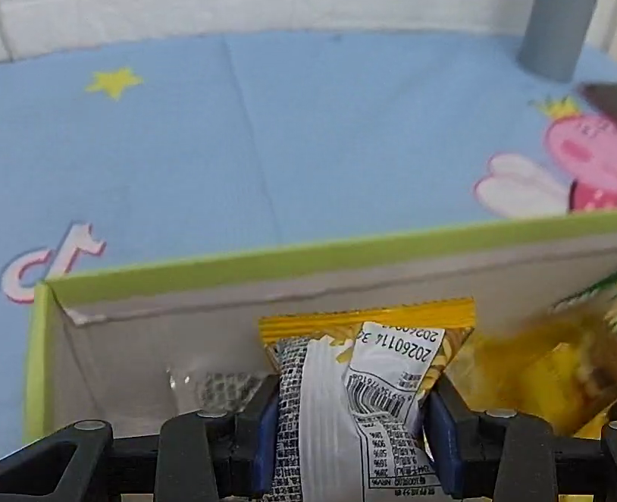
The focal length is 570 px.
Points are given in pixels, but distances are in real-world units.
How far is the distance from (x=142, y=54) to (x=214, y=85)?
0.090 metres

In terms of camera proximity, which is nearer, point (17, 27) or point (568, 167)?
point (568, 167)

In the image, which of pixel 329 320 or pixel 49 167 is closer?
pixel 329 320

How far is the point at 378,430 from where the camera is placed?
0.125m

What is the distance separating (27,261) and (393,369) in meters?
0.225

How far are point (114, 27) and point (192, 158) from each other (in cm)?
20.4

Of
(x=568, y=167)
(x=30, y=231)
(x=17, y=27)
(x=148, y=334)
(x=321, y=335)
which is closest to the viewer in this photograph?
(x=321, y=335)

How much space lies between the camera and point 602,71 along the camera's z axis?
0.528m

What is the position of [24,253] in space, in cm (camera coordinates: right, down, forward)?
(-15.7, 0.1, 28.4)

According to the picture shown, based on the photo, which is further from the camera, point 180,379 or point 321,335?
point 180,379

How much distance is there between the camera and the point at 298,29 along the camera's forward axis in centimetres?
51.0

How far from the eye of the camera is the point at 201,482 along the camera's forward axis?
77 millimetres

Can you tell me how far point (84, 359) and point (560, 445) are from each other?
0.149 m

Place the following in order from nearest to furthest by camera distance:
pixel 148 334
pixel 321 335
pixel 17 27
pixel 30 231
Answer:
pixel 321 335 → pixel 148 334 → pixel 30 231 → pixel 17 27

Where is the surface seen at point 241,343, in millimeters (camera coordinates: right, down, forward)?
(-23, 32, 193)

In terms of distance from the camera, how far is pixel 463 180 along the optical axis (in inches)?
14.13

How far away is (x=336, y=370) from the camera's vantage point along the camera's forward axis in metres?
0.141

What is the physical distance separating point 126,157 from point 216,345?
20.5 cm

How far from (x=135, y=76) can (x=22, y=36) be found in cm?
13.1

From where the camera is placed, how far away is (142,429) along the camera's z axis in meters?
0.214

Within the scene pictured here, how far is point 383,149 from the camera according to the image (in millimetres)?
377

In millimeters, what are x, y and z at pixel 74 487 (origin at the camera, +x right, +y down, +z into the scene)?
(-35, 34, 73)

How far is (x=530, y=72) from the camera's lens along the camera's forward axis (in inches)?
19.72
